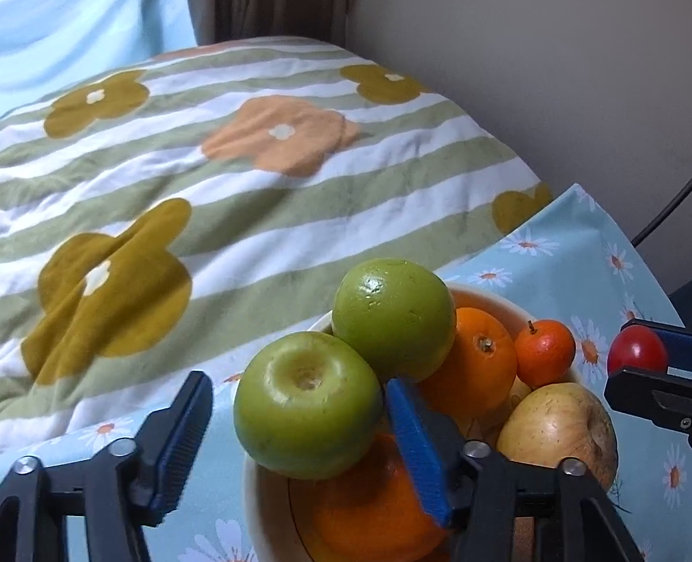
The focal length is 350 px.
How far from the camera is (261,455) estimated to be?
9.8 cm

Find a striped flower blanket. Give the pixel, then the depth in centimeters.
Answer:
[131,196], 46.9 centimeters

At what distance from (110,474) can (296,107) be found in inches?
28.23

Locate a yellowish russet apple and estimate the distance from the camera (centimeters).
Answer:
[557, 431], 12.6 centimeters

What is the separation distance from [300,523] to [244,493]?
34mm

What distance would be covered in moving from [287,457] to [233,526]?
0.086m

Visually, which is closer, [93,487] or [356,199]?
[93,487]

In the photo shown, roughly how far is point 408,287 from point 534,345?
0.286 ft

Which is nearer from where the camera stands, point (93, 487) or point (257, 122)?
point (93, 487)

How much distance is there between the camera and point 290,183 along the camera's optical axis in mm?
524

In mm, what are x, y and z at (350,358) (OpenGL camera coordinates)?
(2, -25, -113)

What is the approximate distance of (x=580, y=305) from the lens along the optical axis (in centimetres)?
26.4

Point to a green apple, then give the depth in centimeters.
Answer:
(304, 403), 9.7 centimeters

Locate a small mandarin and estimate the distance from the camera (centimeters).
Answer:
(545, 351), 16.2 centimeters

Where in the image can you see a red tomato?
[640, 348]

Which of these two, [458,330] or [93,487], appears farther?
[458,330]

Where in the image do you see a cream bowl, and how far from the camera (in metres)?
[269, 518], 0.118 metres

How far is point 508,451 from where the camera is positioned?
0.141 meters

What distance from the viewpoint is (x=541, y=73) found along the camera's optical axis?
0.668 meters

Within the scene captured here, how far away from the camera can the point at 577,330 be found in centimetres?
24.7

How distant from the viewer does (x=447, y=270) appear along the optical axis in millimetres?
490

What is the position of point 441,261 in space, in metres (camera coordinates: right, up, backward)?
(0.137, 0.028, -0.496)

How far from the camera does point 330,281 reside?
1.488 feet
